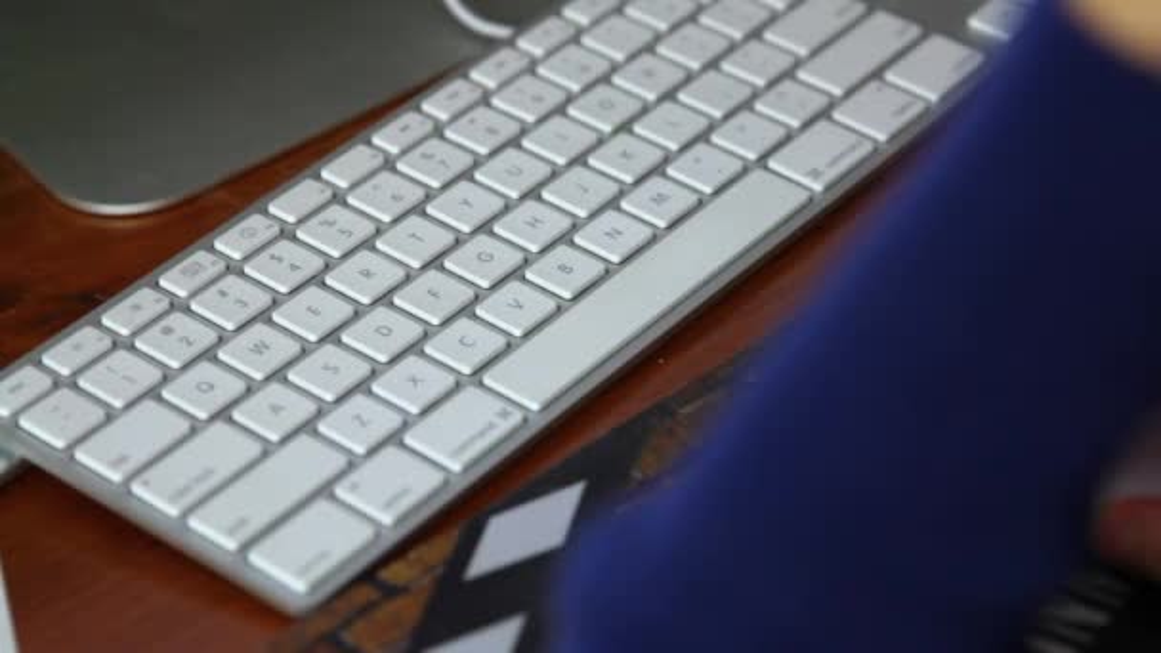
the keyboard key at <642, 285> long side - 3 in.
